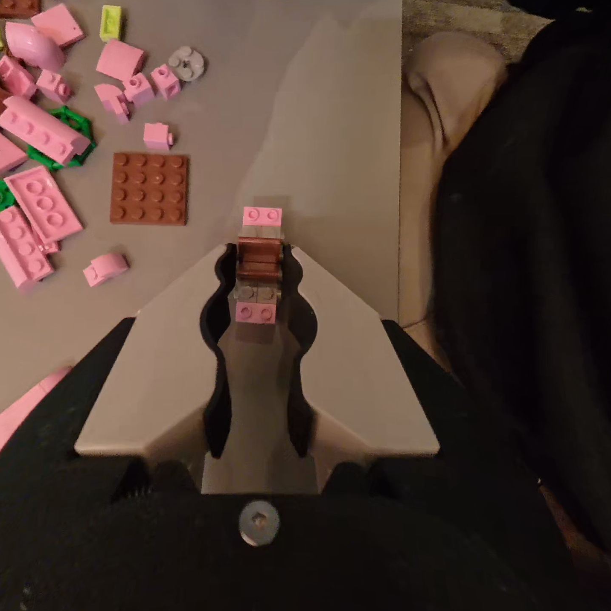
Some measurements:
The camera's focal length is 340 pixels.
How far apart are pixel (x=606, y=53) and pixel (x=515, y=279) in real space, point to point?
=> Best guess: 116 millimeters.
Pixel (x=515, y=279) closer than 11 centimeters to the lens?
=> no
